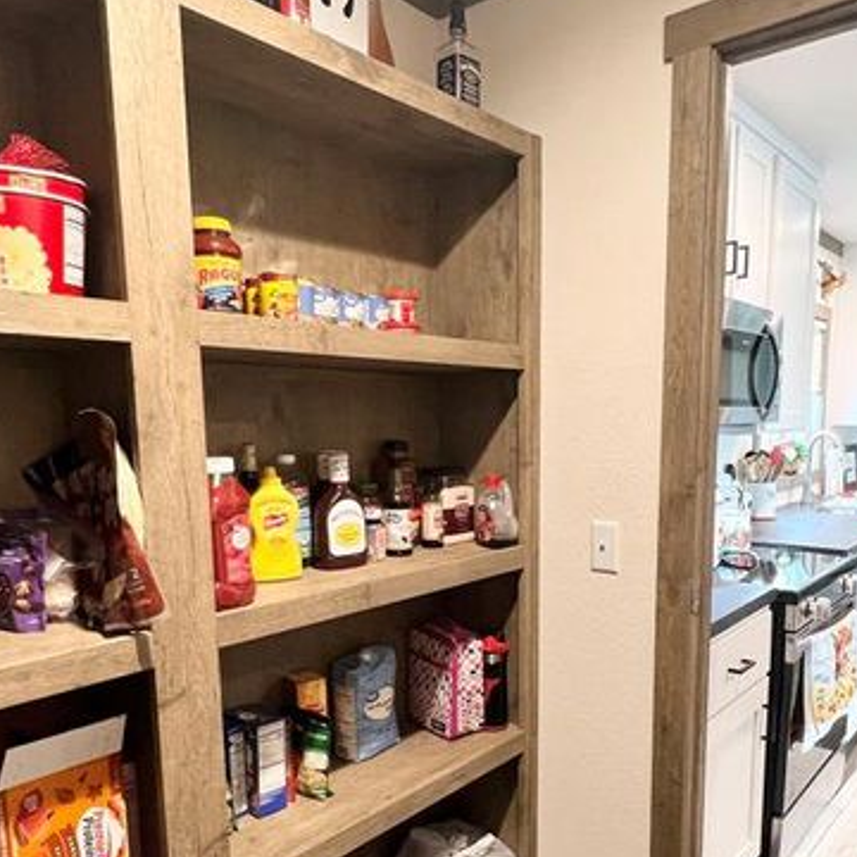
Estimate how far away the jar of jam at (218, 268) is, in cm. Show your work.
Opposite edges: (218, 215), (219, 311)
True size ≈ 15.4 cm
Size in the image = √((219 − 218)² + (311 − 215)²) = 96 px
Focal length ≈ 740 px
Distance = focal length × true size ÷ size in the image = 740 × 15.4 ÷ 96 = 118.7 cm
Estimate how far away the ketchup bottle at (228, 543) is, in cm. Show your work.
Opposite edges: (224, 455), (235, 609)
True size ≈ 25.2 cm
Size in the image = √((235 − 224)² + (609 − 455)²) = 154 px
Distance = focal length × true size ÷ size in the image = 740 × 25.2 ÷ 154 = 121.1 cm
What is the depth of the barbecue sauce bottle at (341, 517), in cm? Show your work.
Opposite edges: (339, 451), (342, 568)
True size ≈ 23.2 cm
Size in the image = √((342 − 339)² + (568 − 451)²) = 117 px
Distance = focal length × true size ÷ size in the image = 740 × 23.2 ÷ 117 = 146.7 cm
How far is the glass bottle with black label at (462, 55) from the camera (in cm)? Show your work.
Opposite edges: (459, 1), (459, 101)
True size ≈ 21.3 cm
Size in the image = 101 − 1 = 100 px
Distance = focal length × true size ÷ size in the image = 740 × 21.3 ÷ 100 = 157.6 cm
